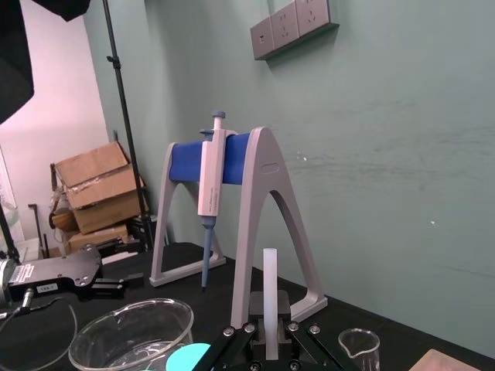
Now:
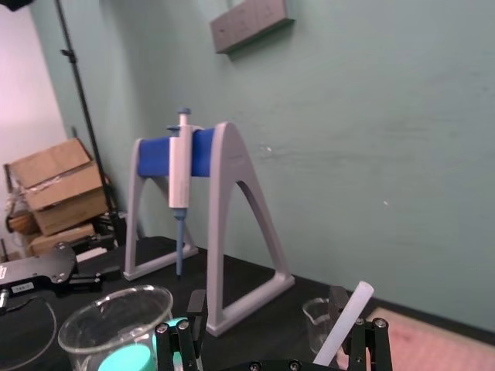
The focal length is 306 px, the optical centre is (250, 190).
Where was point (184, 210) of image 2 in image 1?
[213, 218]
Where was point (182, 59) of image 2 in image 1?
[221, 65]
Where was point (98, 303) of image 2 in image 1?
[116, 313]
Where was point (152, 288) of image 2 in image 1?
[172, 302]
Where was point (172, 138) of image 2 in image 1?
[204, 142]
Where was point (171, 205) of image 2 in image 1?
[200, 212]
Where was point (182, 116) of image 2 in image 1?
[216, 119]
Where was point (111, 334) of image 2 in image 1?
[126, 348]
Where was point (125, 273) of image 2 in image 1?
[151, 278]
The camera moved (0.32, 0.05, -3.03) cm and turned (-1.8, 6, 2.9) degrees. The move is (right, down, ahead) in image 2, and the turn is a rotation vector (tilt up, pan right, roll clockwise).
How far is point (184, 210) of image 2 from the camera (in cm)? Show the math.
Same point in image 1: (213, 218)
Lens distortion: small
Without the rotation = (213, 218) rotated by (1.8, -6, -2.9) degrees = (181, 211)
Parallax in x = 181 - 184 = -3 px, too small to triangulate
Depth by eye ≈ 44.3 cm
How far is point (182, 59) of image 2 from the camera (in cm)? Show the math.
Same point in image 1: (221, 65)
Lens distortion: small
Without the rotation = (221, 65) rotated by (1.8, -6, -2.9) degrees = (181, 54)
Parallax in y = 54 - 59 = -5 px, too small to triangulate
Depth by eye ≈ 103.6 cm
